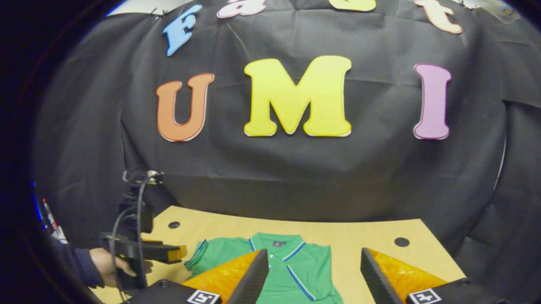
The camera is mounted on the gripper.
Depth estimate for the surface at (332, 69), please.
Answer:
0.530 m
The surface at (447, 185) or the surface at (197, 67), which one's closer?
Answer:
the surface at (447, 185)
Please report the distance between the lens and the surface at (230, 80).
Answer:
0.637 m
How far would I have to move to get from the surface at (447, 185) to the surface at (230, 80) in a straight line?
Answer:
0.925 m
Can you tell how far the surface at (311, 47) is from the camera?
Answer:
0.538 m
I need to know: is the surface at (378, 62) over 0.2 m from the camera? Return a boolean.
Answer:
true
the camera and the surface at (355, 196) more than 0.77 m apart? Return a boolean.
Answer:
false
